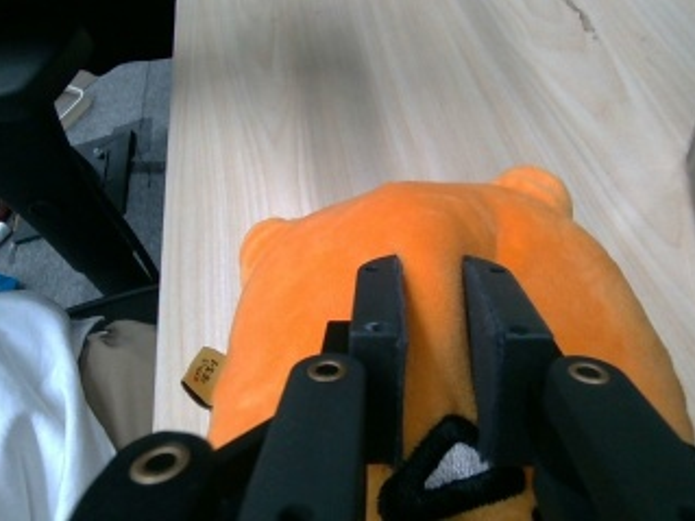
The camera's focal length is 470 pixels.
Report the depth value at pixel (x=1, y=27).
around 305 mm
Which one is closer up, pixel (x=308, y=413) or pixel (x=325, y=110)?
pixel (x=308, y=413)
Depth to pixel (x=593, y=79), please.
around 248 mm
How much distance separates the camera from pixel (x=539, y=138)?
around 237 mm
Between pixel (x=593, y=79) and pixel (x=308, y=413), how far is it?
around 261 mm
